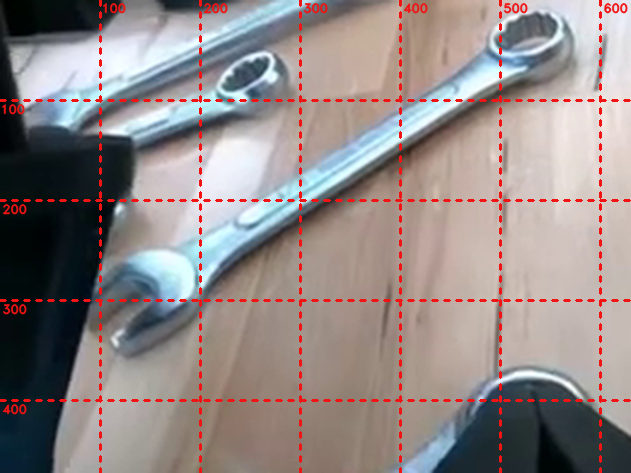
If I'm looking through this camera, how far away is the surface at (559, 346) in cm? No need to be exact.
14
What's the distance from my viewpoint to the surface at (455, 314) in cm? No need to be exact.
16
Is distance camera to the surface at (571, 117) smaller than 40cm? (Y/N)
Y.
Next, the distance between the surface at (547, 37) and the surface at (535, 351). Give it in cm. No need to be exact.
10
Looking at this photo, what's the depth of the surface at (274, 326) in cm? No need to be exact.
18
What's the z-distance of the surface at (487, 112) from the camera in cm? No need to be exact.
20
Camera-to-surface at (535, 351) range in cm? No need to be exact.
14
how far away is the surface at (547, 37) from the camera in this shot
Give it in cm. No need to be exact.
21
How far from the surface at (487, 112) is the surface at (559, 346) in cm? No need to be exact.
8
